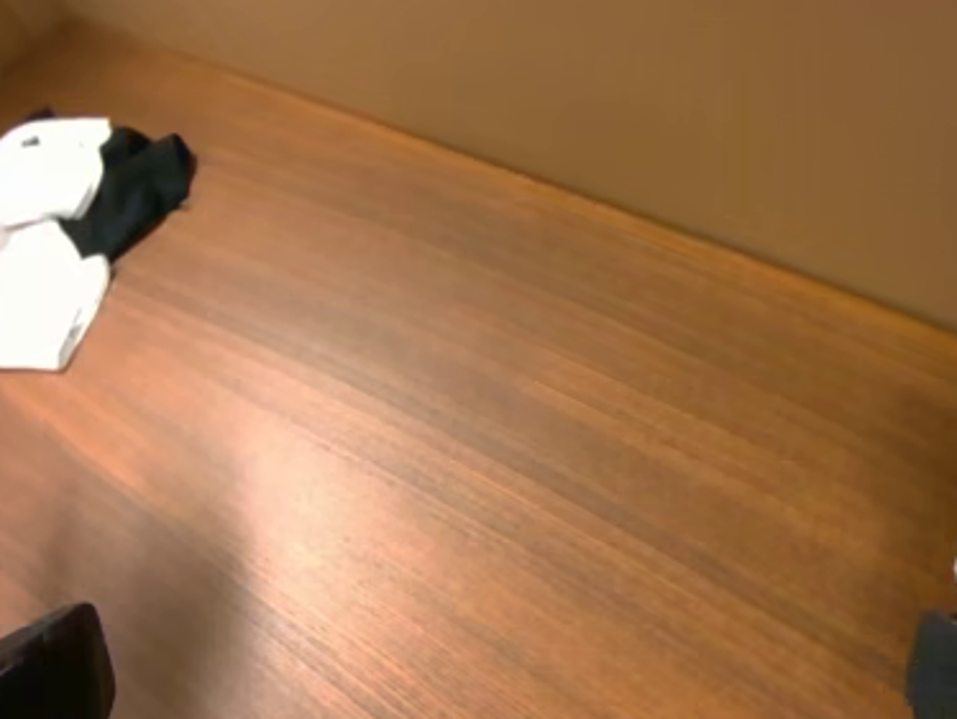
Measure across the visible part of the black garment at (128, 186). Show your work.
Physical size ≈ 13.0 cm
Edges: (74, 241), (179, 136)
Apparent size = √((179 - 74)² + (241 - 136)²) = 148 px
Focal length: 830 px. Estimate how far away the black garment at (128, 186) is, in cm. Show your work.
Depth = focal length × physical size / apparent size = 830 × 13.0 / 148 = 72.9 cm
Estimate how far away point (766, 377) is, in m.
0.55
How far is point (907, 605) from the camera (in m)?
0.46
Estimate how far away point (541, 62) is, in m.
0.57
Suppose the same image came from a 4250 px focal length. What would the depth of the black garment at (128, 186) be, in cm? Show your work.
Depth = focal length × physical size / apparent size = 4250 × 13.0 / 148 = 373.3 cm
